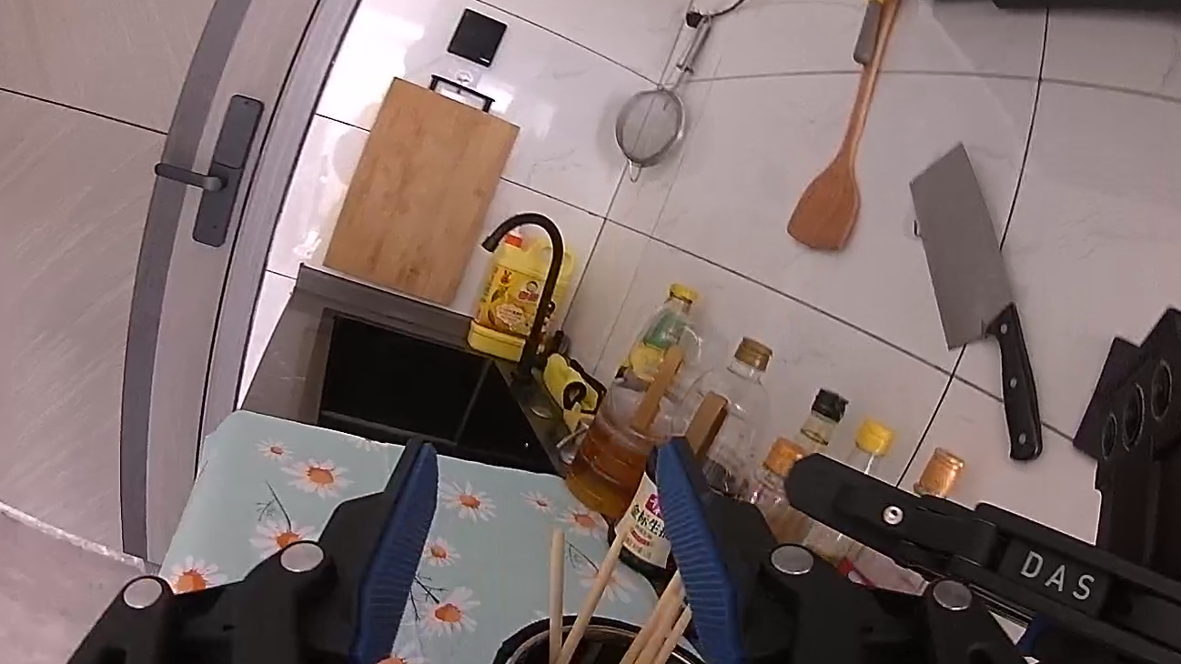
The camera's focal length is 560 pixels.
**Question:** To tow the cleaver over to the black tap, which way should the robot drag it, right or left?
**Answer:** Left.

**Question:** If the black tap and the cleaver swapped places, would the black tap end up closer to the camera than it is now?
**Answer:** Yes.

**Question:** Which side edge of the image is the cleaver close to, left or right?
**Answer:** Right.

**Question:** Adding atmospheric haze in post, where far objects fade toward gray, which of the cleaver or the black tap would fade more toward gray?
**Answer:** The black tap.

